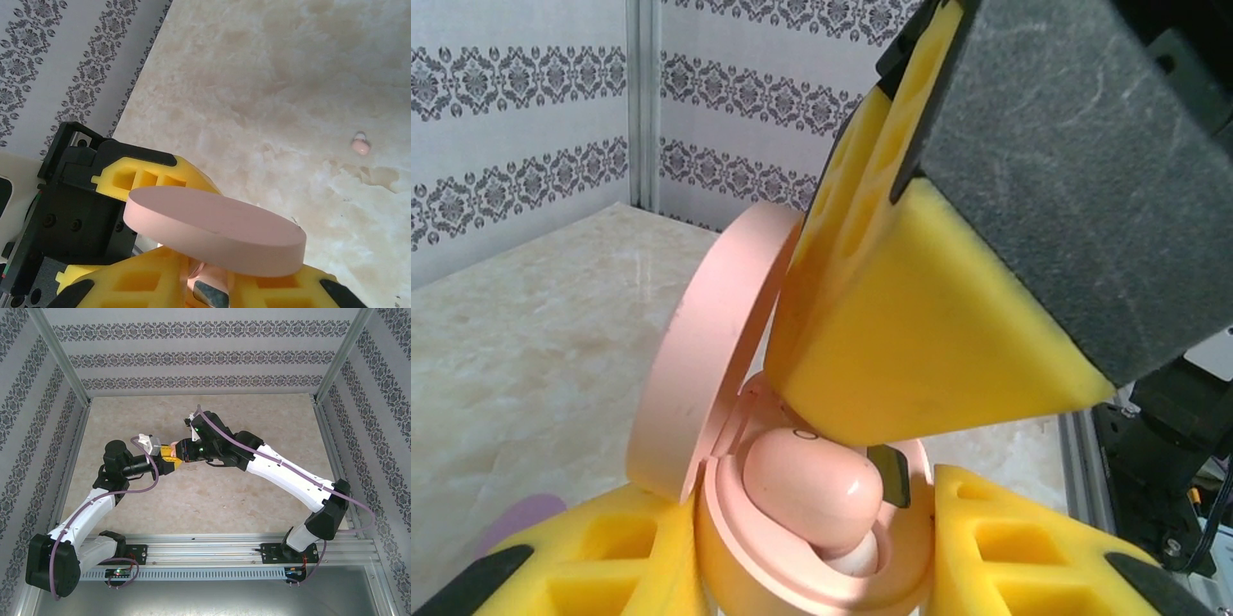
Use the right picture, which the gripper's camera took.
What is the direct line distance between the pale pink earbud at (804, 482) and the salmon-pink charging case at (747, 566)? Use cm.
1.3 centimeters
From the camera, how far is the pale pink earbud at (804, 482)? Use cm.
7.1 centimeters
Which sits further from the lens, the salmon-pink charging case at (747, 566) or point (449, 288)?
point (449, 288)
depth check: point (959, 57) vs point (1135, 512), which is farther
point (1135, 512)
